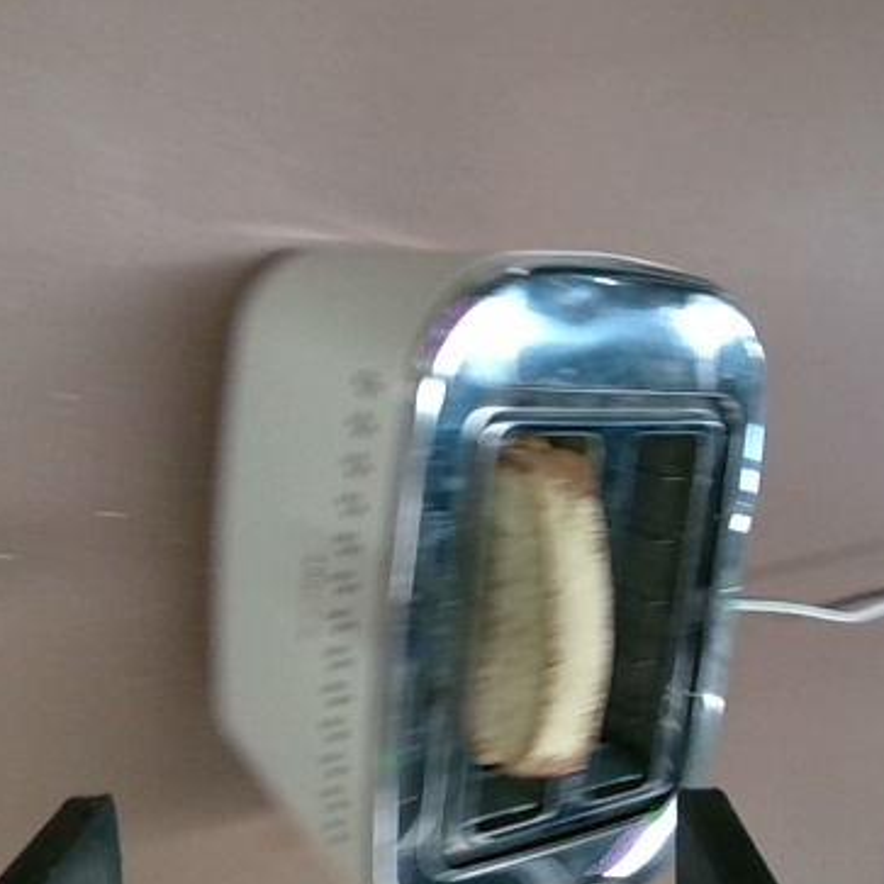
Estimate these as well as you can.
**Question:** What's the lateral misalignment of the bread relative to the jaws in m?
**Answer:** 0.035 m right

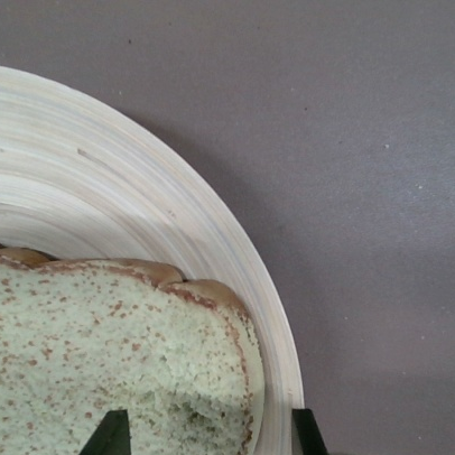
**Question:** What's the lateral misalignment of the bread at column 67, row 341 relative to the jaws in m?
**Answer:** 0.062 m left

